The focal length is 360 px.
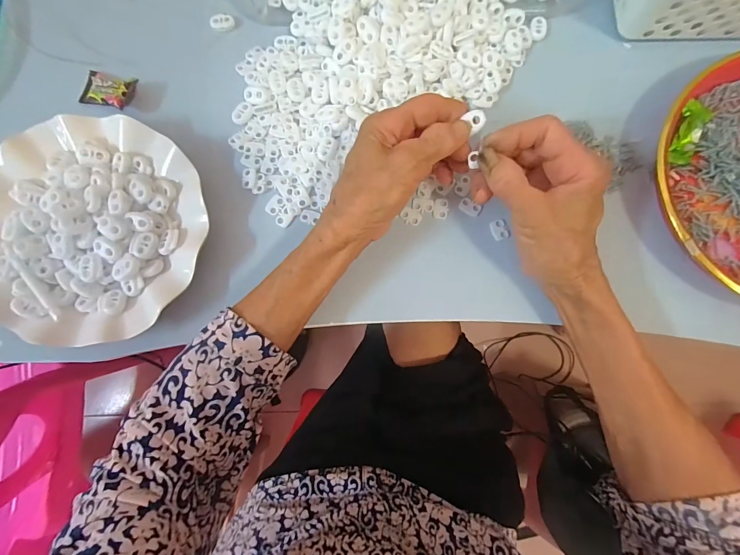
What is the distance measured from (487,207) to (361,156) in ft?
0.421

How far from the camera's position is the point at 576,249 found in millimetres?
234

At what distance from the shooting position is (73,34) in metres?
0.332

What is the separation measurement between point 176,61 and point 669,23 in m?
0.436

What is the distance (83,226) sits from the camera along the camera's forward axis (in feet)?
0.907

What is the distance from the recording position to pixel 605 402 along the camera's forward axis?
0.871 feet

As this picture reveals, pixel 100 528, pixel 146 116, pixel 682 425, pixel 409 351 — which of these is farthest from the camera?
pixel 409 351

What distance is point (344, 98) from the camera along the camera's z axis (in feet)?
0.997

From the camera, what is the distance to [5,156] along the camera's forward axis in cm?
28.9

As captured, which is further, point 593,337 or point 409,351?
point 409,351

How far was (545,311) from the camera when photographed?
0.291 meters

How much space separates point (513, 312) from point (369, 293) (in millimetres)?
122

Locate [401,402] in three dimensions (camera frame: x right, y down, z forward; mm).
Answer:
(39, 156, 444)

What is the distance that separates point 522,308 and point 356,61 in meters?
0.256

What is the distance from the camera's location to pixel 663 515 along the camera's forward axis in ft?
0.802

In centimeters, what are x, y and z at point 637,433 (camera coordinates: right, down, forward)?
(18.9, 11.0, 25.1)

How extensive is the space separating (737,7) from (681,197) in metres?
0.155

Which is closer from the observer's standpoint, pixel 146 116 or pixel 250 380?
pixel 250 380

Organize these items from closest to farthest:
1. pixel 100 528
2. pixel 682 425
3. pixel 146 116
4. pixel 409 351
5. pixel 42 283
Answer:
pixel 100 528 < pixel 682 425 < pixel 42 283 < pixel 146 116 < pixel 409 351

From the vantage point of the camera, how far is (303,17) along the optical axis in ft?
1.058

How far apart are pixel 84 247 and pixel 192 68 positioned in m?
0.187

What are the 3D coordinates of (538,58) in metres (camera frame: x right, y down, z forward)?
(0.215, -0.278, 0.452)

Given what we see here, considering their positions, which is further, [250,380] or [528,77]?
[528,77]
